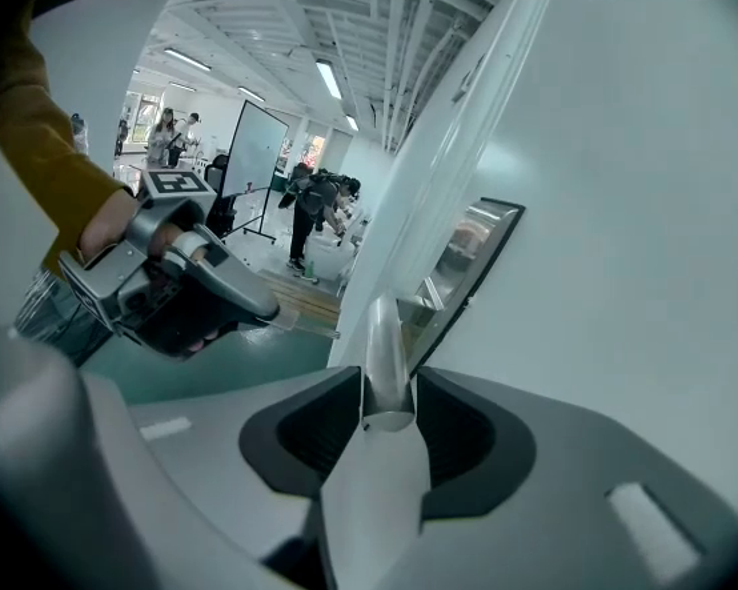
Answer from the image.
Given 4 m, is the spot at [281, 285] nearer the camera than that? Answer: yes
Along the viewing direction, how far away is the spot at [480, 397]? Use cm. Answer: I'd say 6.9 cm.
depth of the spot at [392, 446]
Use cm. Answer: I'd say 17.5 cm.
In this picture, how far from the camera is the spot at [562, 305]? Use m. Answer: Its depth is about 0.069 m.
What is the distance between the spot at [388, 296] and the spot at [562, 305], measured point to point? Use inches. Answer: Approximately 4.8 in.
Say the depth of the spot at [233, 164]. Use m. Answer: I'd estimate 1.423 m.
